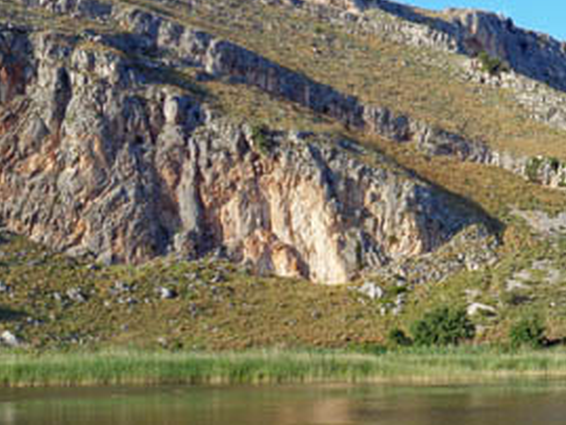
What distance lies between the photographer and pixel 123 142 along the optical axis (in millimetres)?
74730

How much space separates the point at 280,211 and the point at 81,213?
13.1 m

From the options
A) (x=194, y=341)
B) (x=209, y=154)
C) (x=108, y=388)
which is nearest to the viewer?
(x=108, y=388)

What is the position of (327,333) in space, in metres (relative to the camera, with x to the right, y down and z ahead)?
(2.30, 6.68, 63.00)

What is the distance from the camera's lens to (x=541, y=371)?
50.5 metres

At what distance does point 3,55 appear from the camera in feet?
251

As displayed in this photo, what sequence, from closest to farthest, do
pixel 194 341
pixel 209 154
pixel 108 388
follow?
pixel 108 388 < pixel 194 341 < pixel 209 154

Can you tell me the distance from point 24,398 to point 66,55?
136 feet

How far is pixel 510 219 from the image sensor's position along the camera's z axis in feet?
241

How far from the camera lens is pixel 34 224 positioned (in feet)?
242

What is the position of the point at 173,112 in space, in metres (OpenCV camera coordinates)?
(-7.48, -6.75, 75.30)

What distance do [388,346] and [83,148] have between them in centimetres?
2661

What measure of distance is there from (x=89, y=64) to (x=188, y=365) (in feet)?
112

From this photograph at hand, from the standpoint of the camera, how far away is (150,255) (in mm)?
72099

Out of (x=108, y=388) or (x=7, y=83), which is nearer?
(x=108, y=388)

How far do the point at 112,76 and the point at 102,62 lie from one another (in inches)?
60.5

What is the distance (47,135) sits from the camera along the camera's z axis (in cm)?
7556

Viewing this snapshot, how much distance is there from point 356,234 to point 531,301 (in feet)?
40.5

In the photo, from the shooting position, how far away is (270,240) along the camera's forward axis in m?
72.7

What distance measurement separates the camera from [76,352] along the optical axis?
57156mm

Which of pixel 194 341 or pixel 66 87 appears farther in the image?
pixel 66 87

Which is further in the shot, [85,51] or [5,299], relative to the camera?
[85,51]

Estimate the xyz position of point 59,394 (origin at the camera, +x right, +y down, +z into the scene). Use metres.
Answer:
(-8.63, 6.99, 42.72)
